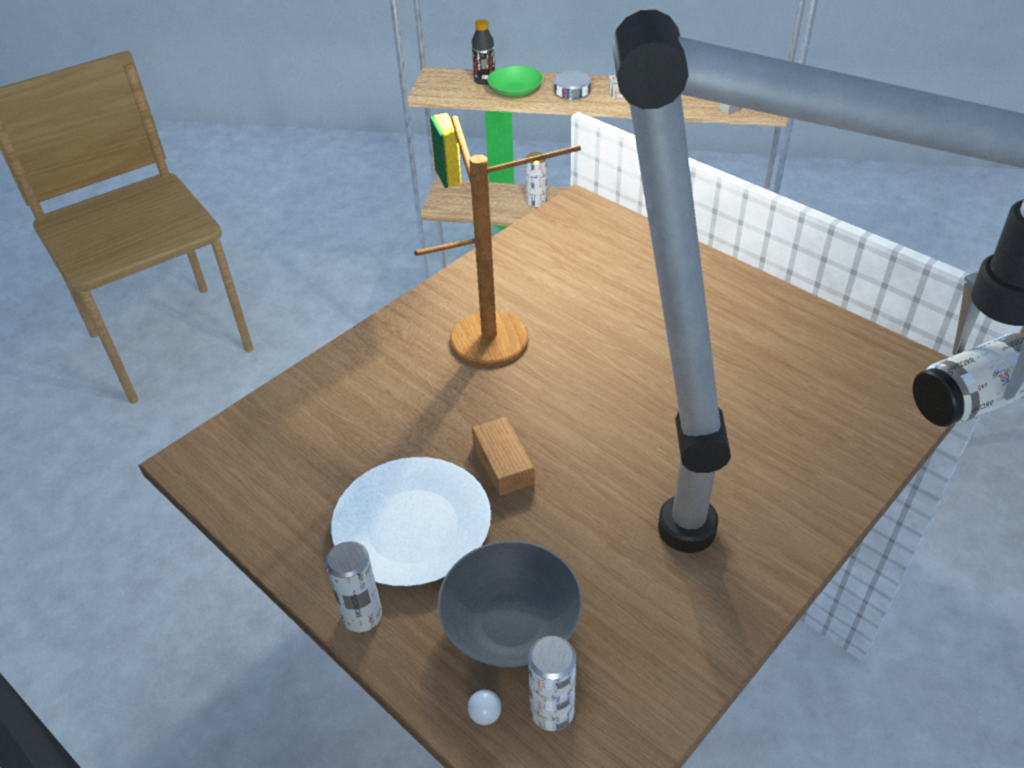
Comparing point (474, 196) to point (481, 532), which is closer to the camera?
point (481, 532)

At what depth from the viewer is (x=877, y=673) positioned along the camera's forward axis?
83.05 inches

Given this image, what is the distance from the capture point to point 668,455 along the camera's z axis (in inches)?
55.01

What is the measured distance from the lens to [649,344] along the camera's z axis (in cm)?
157.6

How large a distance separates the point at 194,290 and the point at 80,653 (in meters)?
1.38

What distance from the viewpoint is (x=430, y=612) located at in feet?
3.99

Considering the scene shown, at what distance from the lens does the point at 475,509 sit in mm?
1317

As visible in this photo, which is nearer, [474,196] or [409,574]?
[409,574]

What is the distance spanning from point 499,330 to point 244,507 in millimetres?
519

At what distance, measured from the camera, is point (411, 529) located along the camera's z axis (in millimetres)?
1308

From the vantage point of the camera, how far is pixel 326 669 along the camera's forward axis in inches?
84.96

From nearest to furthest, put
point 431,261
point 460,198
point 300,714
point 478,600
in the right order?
1. point 478,600
2. point 300,714
3. point 460,198
4. point 431,261

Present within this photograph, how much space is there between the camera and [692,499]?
3.973 feet

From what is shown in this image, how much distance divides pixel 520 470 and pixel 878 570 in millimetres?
996

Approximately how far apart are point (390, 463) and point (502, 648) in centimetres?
34.2

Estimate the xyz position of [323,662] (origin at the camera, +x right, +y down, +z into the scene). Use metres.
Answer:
(-0.443, 0.655, 2.171)

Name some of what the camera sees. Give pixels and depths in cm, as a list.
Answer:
- can [552, 682]: 100.9 cm
- plate [413, 518]: 132.2 cm

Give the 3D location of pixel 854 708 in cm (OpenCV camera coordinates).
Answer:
(76.1, 72.1, 205.2)
